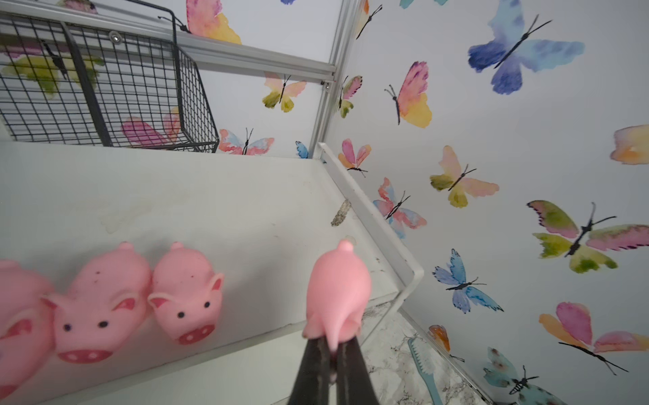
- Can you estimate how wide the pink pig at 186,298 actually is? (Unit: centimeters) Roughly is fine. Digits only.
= 4
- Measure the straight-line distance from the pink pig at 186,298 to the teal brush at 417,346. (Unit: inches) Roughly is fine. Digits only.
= 22
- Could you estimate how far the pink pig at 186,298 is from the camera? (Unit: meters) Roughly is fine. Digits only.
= 0.11
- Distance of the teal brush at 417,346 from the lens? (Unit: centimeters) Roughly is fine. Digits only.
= 53
